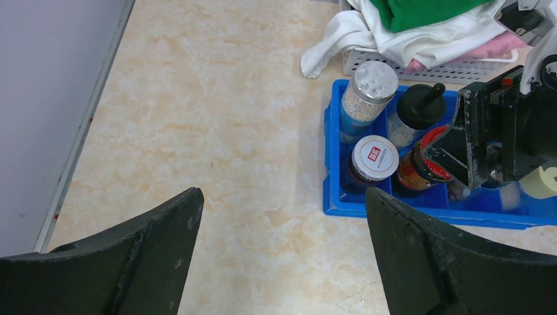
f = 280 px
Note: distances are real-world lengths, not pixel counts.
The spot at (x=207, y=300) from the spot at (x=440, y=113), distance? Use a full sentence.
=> The distance of the spot at (x=207, y=300) from the spot at (x=440, y=113) is about 16.4 inches.
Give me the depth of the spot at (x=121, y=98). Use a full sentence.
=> The camera sees the spot at (x=121, y=98) at a depth of 19.2 inches.
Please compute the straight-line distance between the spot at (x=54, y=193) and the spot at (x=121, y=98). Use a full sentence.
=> Measured in 3D, the distance from the spot at (x=54, y=193) to the spot at (x=121, y=98) is 7.7 inches.
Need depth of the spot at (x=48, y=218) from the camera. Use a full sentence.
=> The distance from the camera to the spot at (x=48, y=218) is 18.0 inches.
